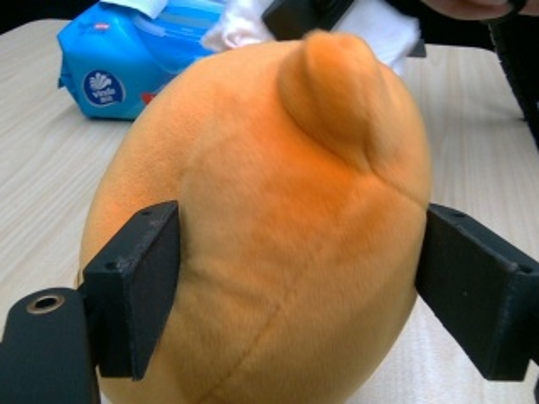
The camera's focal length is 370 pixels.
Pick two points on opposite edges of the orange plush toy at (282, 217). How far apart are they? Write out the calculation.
Actual size ≈ 8.6 cm
Endpoints: (88, 217), (425, 217)
Size in pixels = 425 − 88 = 337 px
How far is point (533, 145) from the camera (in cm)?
25.8
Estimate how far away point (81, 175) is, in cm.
25.4
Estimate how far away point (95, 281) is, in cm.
6.2
